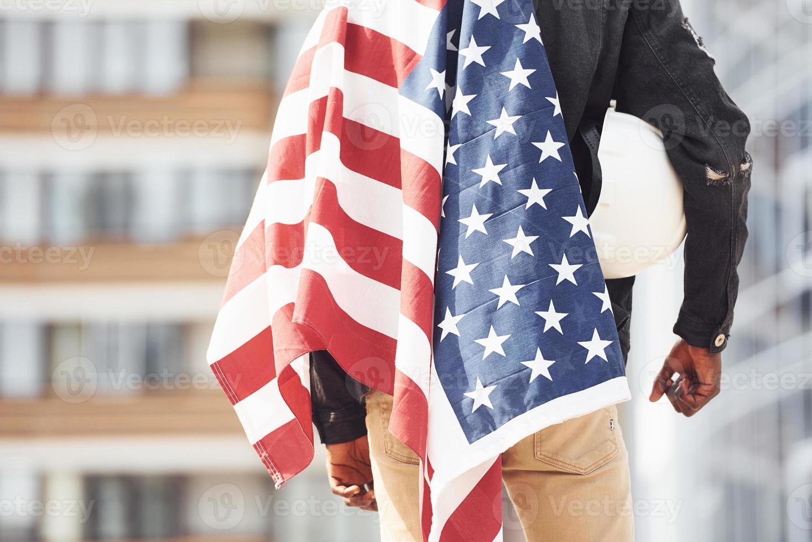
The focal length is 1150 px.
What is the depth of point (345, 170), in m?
1.702
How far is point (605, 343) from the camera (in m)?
1.519
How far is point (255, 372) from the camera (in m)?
1.753
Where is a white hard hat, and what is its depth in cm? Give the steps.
Position in the image: (635, 199)
Edge pixels: (631, 116), (636, 274)
Span in the image = sqrt((636 - 631)^2 + (274 - 116)^2) = 158 px
Physical span: about 23.0 cm
Depth = focal length * physical span / span in the image = 1150 * 23.0 / 158 = 167.4 cm
